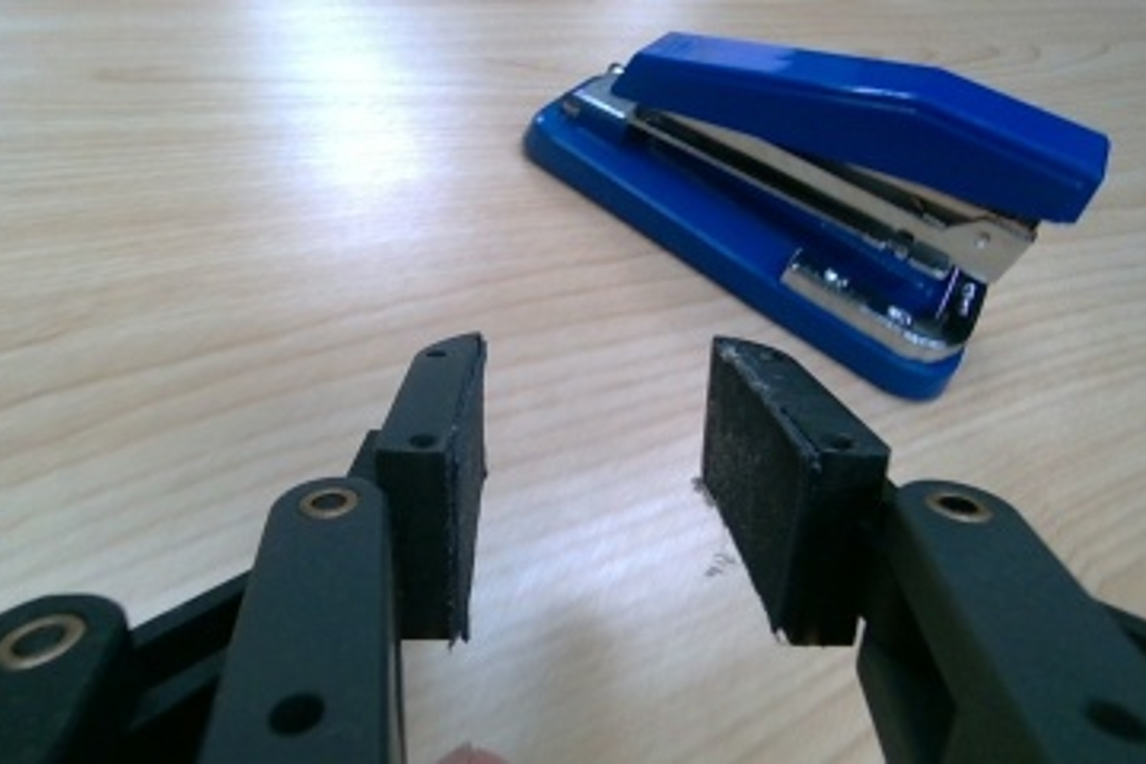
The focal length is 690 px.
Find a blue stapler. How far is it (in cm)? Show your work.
Position in the image: (848, 183)
Opposite edges: (653, 44), (1005, 269)
Size in the image = √((1005 - 653)² + (269 - 44)²) = 418 px
True size ≈ 10.5 cm
Depth = focal length · true size / size in the image = 690 · 10.5 / 418 = 17.3 cm
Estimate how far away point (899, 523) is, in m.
0.069
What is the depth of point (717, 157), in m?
0.188
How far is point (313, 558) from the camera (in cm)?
6.3
